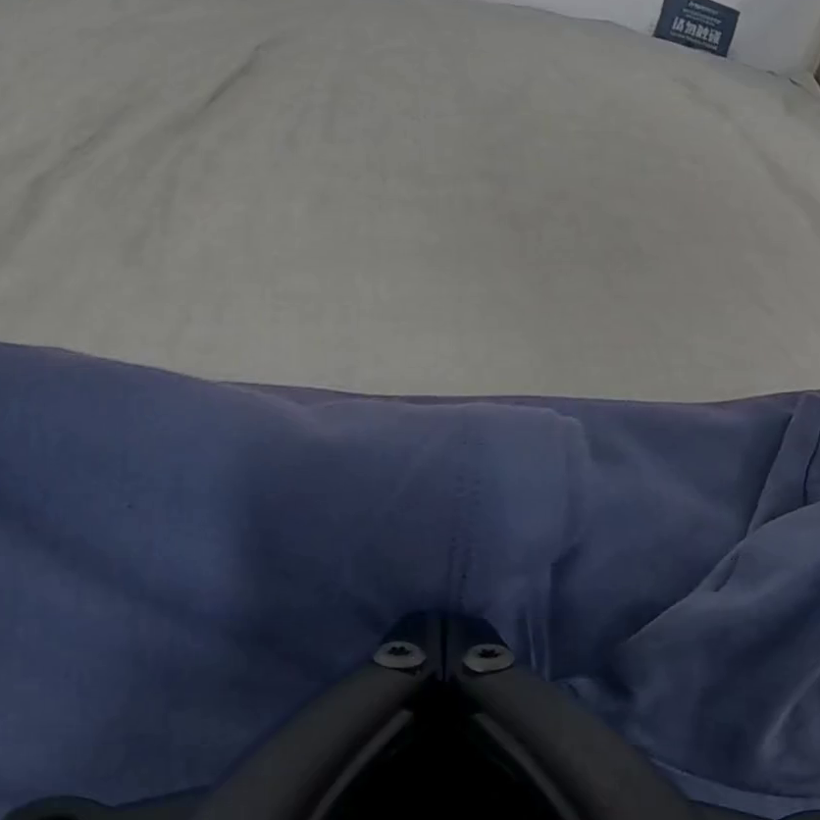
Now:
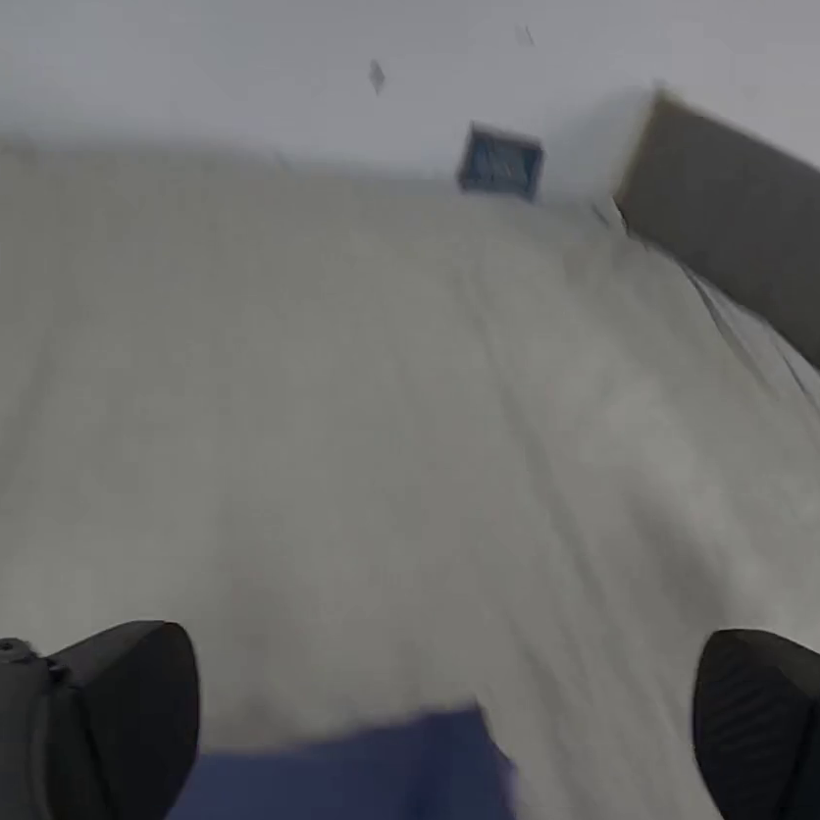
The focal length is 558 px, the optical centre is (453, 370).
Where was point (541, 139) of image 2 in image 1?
[736, 7]
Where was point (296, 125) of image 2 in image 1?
out of view
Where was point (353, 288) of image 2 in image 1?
[585, 65]
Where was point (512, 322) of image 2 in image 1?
[749, 120]
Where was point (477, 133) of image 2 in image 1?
out of view
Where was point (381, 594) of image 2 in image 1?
[693, 274]
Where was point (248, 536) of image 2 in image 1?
[527, 194]
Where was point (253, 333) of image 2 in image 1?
[493, 70]
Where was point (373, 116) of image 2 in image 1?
out of view
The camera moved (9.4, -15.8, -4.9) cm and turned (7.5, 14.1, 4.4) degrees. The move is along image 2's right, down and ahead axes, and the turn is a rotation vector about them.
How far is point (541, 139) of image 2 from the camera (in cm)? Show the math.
In image 1: (736, 7)
Lens distortion: too large to triangulate
Estimated depth ≈ 116.2 cm
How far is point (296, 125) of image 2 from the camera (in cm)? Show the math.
In image 1: out of view, so can't triangulate
Estimated depth ≈ 98.9 cm
